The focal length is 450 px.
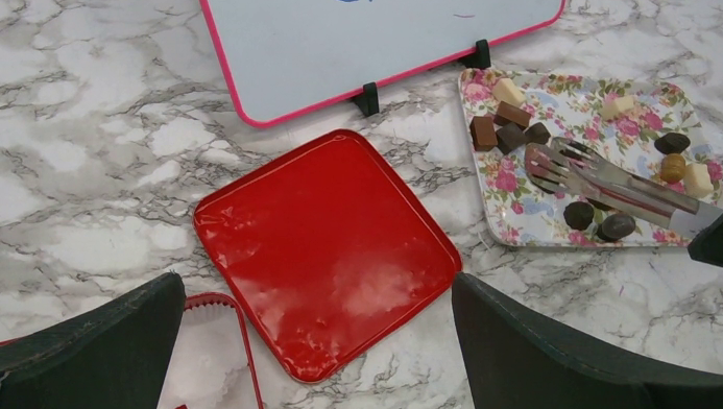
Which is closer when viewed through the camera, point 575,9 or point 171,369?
point 171,369

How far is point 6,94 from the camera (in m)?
0.405

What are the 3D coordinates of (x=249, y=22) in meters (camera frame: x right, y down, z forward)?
(-0.095, -0.154, 0.385)

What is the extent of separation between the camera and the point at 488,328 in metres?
0.115

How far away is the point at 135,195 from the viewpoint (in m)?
0.387

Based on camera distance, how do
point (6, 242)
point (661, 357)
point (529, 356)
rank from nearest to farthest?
1. point (529, 356)
2. point (6, 242)
3. point (661, 357)

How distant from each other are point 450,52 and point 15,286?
18.11 inches

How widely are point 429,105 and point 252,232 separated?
0.787 ft

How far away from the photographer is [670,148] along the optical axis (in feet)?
1.734

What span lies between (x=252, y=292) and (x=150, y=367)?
0.829 feet

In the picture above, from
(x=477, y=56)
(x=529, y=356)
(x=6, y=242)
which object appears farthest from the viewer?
(x=477, y=56)

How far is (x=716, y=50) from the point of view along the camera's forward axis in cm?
64.9

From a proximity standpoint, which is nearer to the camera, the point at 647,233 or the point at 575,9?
the point at 647,233

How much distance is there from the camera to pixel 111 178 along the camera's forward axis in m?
0.389

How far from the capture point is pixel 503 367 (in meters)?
0.106

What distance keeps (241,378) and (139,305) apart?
242 millimetres

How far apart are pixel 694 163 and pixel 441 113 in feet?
0.993

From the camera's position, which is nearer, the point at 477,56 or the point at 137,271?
the point at 137,271

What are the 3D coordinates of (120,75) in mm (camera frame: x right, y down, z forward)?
(-239, -128, 439)

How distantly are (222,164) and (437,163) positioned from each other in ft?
0.698

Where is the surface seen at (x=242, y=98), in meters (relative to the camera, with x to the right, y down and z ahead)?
(-0.107, -0.094, 0.403)

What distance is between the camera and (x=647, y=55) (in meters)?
0.616

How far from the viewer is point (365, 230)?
41.2 cm
